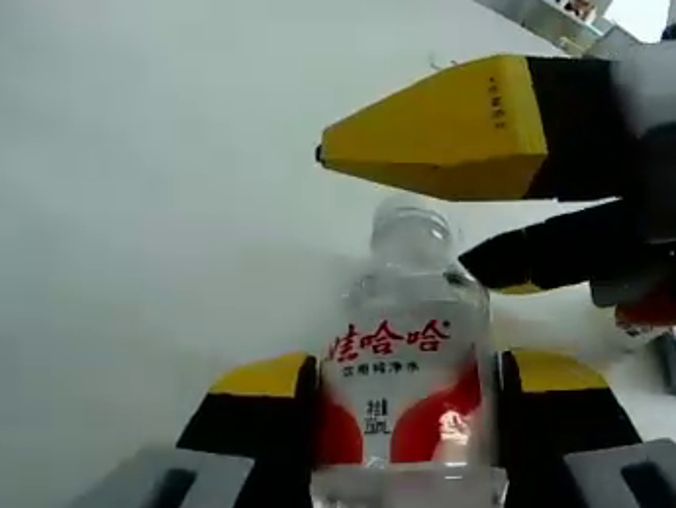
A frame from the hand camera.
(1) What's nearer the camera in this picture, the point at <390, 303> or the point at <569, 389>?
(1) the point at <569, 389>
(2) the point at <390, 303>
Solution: 1
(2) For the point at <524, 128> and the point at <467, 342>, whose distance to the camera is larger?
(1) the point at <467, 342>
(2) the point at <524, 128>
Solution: 1
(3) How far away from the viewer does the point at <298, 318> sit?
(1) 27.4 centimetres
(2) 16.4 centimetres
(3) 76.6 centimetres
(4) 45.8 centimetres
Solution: 2
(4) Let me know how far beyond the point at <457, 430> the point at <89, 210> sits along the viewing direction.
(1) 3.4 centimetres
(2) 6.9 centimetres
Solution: 2
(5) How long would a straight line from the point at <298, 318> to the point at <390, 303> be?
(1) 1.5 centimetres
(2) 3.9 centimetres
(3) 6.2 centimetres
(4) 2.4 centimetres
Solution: 3
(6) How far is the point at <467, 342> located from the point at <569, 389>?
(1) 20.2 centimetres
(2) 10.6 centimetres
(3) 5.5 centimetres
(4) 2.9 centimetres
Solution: 4
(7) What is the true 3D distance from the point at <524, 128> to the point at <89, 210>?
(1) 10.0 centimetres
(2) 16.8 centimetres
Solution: 2
